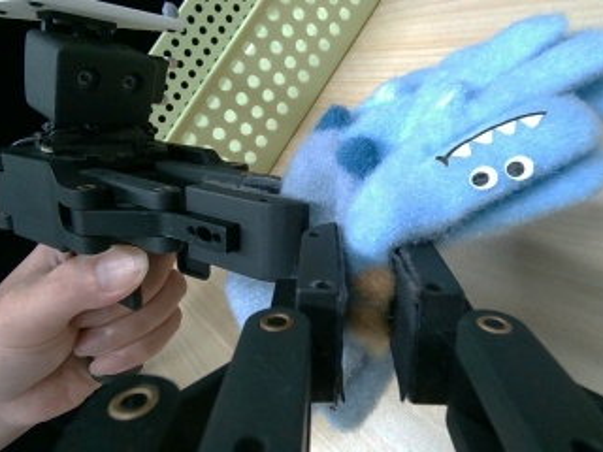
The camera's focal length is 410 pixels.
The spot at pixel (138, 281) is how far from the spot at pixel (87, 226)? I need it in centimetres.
2.8 centimetres

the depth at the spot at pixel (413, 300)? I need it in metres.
0.071 metres

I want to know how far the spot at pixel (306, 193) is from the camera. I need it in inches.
4.5 inches

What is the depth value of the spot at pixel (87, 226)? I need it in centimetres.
12.9 centimetres

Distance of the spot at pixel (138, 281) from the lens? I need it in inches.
5.8 inches

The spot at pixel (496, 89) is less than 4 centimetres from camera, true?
no

